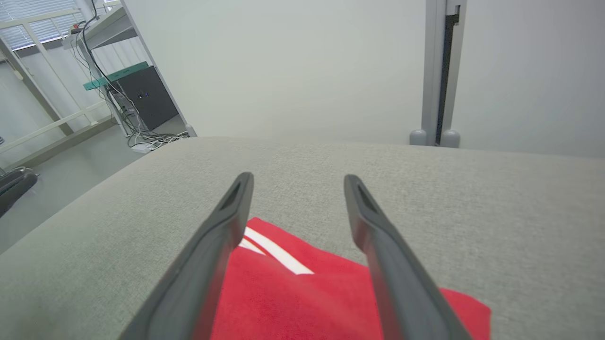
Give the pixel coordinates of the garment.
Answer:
(302,302)

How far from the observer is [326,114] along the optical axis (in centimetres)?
69.4

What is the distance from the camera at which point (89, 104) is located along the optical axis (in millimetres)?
2099

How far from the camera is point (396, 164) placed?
1.002 feet

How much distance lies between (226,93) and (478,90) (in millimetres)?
764

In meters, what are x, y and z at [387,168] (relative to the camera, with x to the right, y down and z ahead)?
(0.112, 0.002, 0.301)

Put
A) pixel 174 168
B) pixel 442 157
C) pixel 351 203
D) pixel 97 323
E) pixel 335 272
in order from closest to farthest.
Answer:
1. pixel 351 203
2. pixel 335 272
3. pixel 97 323
4. pixel 442 157
5. pixel 174 168

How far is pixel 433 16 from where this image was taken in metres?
0.45

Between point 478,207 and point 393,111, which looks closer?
point 478,207

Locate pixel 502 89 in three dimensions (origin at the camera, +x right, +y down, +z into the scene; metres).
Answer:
(0.415, -0.160, 0.461)

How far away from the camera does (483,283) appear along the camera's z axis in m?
0.16

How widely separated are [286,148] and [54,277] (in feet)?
1.18

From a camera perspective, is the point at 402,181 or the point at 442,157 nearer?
the point at 402,181

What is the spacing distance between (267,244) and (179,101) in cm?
104.3

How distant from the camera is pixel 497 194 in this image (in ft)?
0.73

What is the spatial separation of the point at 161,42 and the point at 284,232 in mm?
979

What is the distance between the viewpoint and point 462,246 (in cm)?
18.5

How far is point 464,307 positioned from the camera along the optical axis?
0.453 ft
